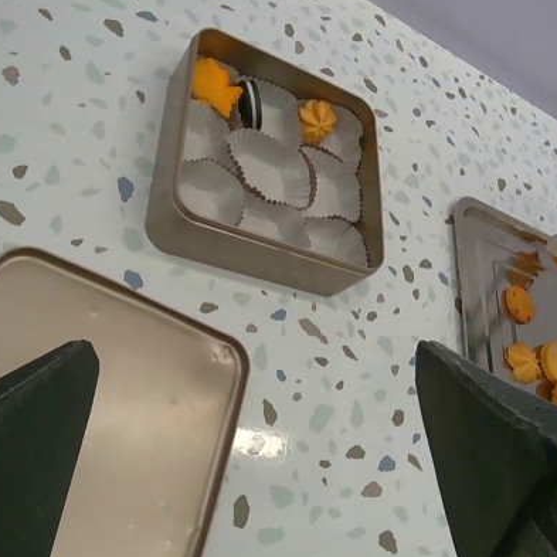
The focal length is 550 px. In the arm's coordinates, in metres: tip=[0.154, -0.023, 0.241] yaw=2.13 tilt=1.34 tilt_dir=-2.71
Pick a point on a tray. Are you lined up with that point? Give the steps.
Tray: at (172, 376)
Going straight down, the gripper lands at: (72, 452)
Error right in the picture ≈ 0.058 m
Error up in the picture ≈ 0.055 m
Picture right, in the arm's axes = (cos(yaw), sin(yaw)) = (cos(2.13), sin(2.13)) = (-0.531, 0.848)
Picture up, in the arm's axes = (-sin(yaw), cos(yaw)) = (-0.848, -0.531)
Move = error right * picture right + error up * picture up = 0.058 * (-0.531, 0.848) + 0.055 * (-0.848, -0.531) = (-0.077, 0.020) m
Target = tip + move = (0.154, -0.023) + (-0.077, 0.020) = (0.077, -0.003) m
Distance to move = sqrt((-0.077)^2 + 0.020^2) = 0.080 m
Lined up (within 0.02 m)? 0.080 >= 0.02, so no
